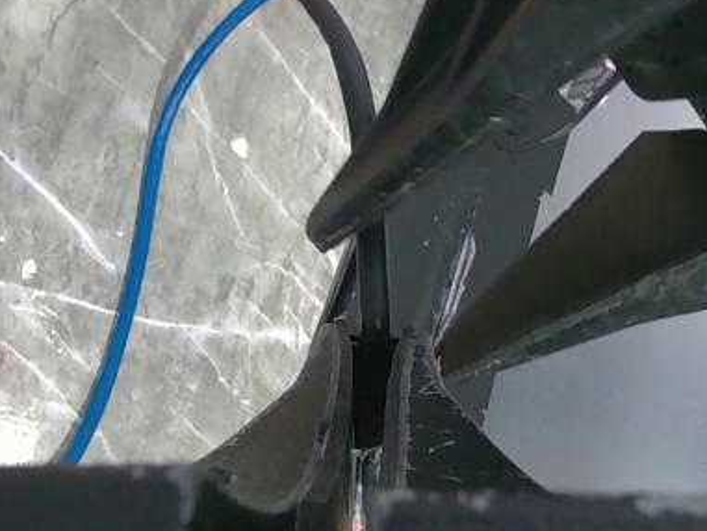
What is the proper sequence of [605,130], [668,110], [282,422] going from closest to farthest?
1. [282,422]
2. [605,130]
3. [668,110]

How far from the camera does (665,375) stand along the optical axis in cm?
55.1

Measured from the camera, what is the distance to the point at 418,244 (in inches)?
15.95

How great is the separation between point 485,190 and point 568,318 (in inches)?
12.08

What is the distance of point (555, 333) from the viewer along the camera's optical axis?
0.448ft

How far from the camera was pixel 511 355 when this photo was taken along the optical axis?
14.2cm

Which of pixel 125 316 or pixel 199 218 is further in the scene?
pixel 199 218

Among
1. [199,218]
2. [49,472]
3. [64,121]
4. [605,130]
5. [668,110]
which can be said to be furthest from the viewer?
[668,110]

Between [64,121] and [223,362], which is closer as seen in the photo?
[64,121]

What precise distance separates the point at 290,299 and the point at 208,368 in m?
0.052

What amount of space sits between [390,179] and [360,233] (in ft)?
0.064

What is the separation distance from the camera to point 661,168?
145 millimetres

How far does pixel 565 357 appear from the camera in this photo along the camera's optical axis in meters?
0.479

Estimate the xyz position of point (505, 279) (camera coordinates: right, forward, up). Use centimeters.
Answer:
(3.4, 15.8, -0.3)

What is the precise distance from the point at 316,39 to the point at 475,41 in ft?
0.853

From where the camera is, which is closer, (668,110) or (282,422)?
(282,422)

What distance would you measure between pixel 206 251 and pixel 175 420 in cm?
7.6

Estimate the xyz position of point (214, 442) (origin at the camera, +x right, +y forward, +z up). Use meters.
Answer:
(-0.063, 0.339, -0.081)

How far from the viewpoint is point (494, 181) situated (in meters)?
0.437

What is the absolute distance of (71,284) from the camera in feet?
0.995

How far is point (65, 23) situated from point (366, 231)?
0.718ft

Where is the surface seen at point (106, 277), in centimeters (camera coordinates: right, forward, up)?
(-10.2, 31.2, -0.5)

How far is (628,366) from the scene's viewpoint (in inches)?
20.49
